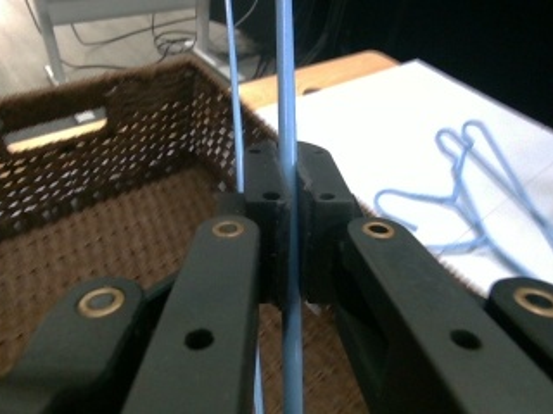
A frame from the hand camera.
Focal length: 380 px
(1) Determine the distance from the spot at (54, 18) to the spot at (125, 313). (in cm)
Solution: 174.2 cm
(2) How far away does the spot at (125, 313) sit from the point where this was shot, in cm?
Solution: 6.0 cm
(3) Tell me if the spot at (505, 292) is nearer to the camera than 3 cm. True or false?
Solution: false
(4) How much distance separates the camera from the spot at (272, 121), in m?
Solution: 0.507 m
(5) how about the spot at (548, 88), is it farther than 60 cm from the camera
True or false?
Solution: true
